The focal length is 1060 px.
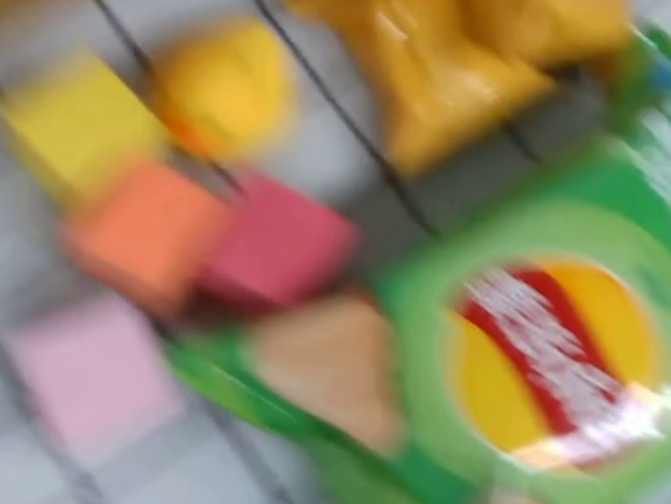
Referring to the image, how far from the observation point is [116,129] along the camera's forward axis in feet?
1.11

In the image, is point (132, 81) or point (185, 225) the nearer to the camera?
point (185, 225)

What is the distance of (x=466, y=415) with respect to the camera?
314 millimetres

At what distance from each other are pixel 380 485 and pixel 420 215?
10.7 cm

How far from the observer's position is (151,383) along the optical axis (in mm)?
309

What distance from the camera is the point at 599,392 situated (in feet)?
1.06

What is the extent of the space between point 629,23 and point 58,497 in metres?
0.26

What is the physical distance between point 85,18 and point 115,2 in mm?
13

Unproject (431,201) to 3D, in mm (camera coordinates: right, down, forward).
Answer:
(34, -18, 387)

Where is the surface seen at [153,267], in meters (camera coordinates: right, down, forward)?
(-0.054, 0.005, 0.314)

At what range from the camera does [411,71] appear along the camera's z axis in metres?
0.38

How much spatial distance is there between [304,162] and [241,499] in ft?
0.41

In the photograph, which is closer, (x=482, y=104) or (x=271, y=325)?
(x=271, y=325)

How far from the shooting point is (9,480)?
33.5 cm

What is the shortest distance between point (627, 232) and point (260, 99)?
125 mm

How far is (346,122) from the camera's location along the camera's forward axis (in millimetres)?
396

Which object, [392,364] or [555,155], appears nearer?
[392,364]

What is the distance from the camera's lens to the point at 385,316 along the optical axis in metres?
0.32

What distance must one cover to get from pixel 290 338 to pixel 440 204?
104 mm

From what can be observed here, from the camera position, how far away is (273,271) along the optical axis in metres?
0.32

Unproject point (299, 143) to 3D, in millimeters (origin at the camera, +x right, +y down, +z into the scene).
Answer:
(-13, -40, 389)
